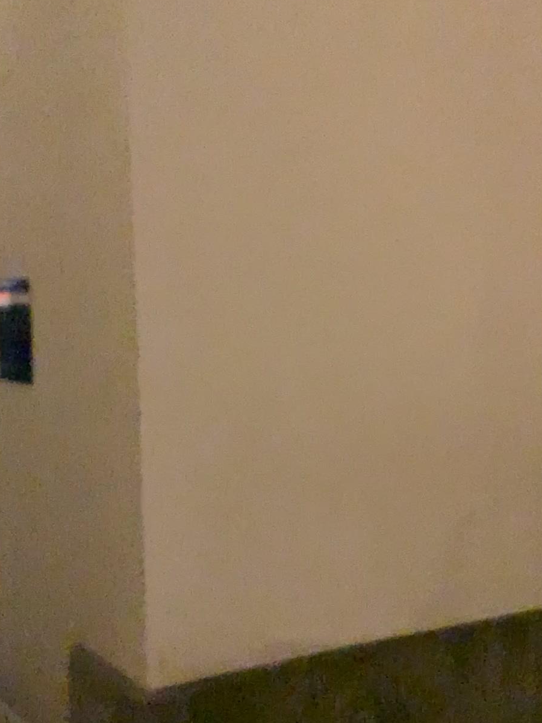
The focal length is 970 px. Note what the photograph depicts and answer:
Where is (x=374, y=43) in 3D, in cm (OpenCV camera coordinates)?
(24, -73, 225)

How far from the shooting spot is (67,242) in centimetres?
239

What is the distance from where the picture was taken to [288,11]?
215 centimetres

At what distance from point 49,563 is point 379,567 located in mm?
887

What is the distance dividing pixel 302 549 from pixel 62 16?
4.47 ft

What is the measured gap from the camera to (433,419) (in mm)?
2399

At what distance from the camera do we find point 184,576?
2.12m

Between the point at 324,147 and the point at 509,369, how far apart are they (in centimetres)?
76

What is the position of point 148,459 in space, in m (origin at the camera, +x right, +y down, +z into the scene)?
(-0.26, 0.21, 2.07)

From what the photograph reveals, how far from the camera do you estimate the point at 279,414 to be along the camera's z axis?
87.0 inches

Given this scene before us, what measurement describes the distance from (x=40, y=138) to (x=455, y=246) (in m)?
1.08

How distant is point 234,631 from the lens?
219cm

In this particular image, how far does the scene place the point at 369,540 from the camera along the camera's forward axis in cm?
234

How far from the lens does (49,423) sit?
101 inches

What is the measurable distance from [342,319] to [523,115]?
2.43 feet

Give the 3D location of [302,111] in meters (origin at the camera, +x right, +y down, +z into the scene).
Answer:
(0.07, -0.56, 2.18)

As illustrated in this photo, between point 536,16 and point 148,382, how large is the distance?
138cm

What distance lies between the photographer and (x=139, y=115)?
2.01 metres
